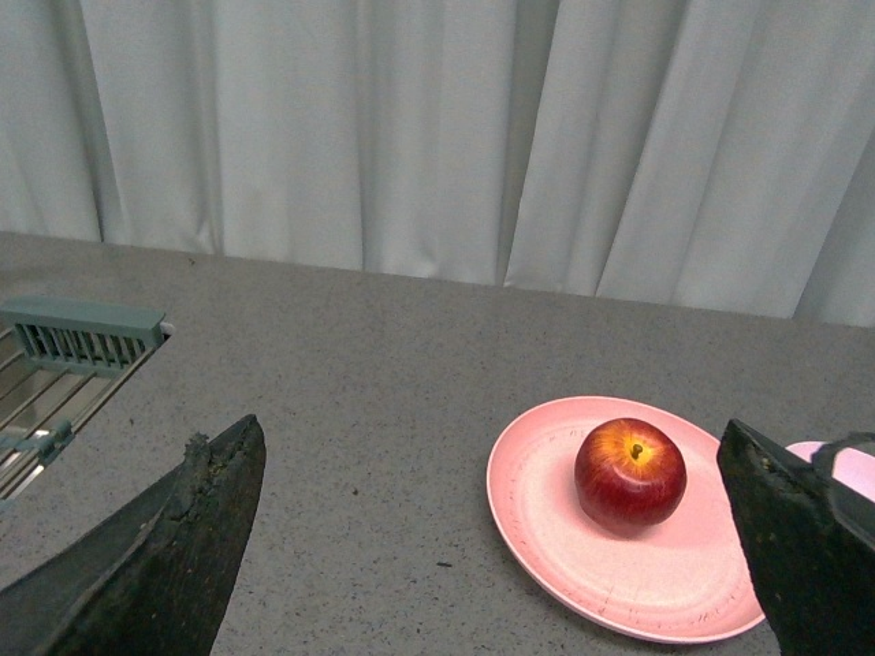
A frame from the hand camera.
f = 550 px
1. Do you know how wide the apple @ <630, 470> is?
~0.078 metres.
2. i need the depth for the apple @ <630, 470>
~0.387 metres.
